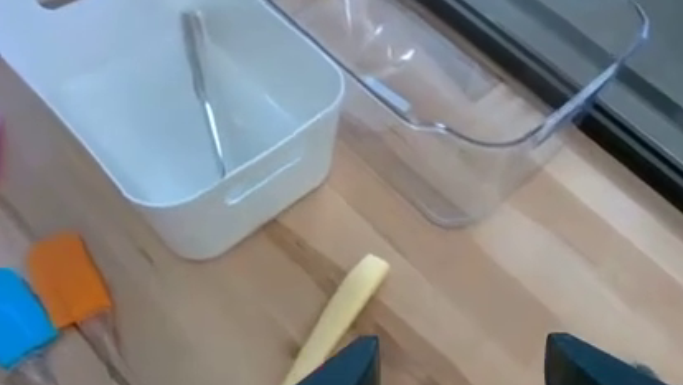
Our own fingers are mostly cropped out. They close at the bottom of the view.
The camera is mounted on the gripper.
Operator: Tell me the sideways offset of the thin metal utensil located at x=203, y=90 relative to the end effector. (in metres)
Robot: left: 0.173
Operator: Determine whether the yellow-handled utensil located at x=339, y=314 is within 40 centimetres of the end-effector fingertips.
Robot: yes
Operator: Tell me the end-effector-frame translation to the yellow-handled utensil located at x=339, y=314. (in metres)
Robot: left: 0.062, down: 0.083 and forward: 0.198
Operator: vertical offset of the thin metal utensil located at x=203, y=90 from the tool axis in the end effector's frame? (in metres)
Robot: up: 0.041
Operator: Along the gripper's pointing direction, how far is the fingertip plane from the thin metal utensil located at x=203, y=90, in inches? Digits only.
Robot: 12.5
